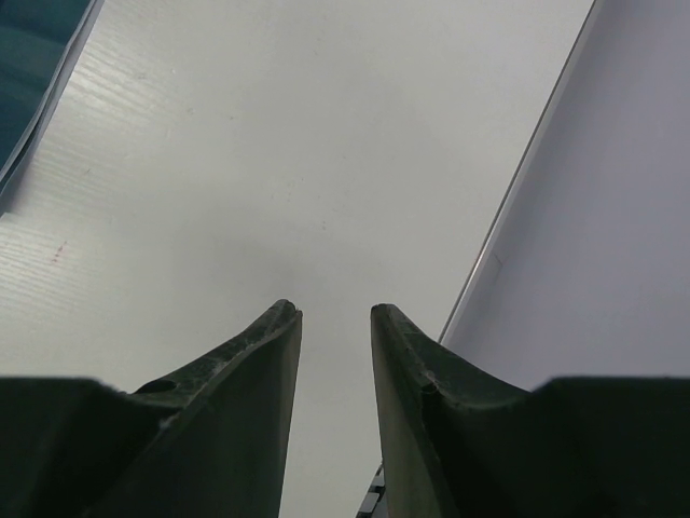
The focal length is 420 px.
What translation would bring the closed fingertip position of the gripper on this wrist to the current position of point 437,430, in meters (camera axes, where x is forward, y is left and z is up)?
(-0.091, -0.016, -0.006)

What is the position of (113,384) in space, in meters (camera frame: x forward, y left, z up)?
(0.275, 0.150, -0.084)

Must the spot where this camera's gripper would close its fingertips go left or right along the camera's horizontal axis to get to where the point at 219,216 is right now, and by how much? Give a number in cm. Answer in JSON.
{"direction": "left", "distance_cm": 7.9}

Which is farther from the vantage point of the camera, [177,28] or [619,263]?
[619,263]

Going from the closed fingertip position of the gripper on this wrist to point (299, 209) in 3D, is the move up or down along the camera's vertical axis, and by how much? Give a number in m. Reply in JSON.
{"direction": "up", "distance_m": 0.051}

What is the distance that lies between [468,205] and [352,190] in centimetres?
11.4

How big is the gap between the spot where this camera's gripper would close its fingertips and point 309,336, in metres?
0.19

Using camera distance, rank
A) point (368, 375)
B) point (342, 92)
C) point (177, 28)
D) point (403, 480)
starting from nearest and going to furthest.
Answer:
point (403, 480) < point (177, 28) < point (342, 92) < point (368, 375)

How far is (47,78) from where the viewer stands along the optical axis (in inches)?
8.77

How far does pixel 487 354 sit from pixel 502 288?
0.06 metres

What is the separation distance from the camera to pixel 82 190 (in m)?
0.24

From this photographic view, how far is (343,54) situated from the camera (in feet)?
0.95

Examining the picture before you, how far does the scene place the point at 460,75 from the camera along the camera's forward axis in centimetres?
33.4

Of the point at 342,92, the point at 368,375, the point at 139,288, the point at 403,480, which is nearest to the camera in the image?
the point at 403,480

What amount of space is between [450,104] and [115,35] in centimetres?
23.6

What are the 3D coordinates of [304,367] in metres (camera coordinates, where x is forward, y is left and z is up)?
(0.333, 0.030, -0.088)

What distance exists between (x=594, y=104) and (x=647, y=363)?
0.24m

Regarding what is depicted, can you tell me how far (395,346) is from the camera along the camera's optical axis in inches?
3.90

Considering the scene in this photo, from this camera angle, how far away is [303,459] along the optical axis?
1.158ft

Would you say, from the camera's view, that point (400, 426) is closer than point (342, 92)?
Yes

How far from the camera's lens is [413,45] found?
1.022 feet

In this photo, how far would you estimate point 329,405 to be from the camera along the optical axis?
0.35m

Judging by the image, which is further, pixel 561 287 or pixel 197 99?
pixel 561 287

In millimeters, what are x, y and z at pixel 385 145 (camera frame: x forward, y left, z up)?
(320, -33, 83)

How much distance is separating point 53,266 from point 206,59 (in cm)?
15.3

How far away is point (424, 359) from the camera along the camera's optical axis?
0.296 feet

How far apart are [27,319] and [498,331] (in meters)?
0.36
